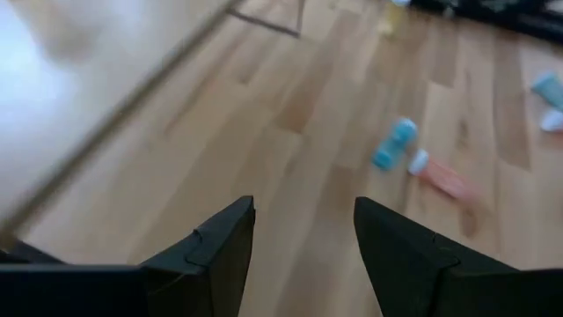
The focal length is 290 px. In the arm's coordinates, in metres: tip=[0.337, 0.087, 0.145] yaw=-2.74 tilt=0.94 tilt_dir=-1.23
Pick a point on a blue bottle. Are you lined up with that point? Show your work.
Blue bottle: pixel (385, 158)
Where the gripper would land if lowered vertically: (280, 288)
Offset right in the image ≈ 0.112 m
Offset up in the image ≈ 0.128 m
Image right, in the arm's axes = (cos(yaw), sin(yaw)) = (cos(-2.74), sin(-2.74)) = (-0.920, -0.391)
Image up, in the arm's axes = (-sin(yaw), cos(yaw)) = (0.391, -0.920)
Move = offset right * image right + offset up * image up = 0.112 * (-0.920, -0.391) + 0.128 * (0.391, -0.920) = (-0.053, -0.162) m
Goal = tip + move = (0.337, 0.087) + (-0.053, -0.162) = (0.284, -0.075) m
Length of the move = sqrt((-0.053)^2 + (-0.162)^2) = 0.170 m
Lined up (within 0.02 m)? 0.170 >= 0.02, so no
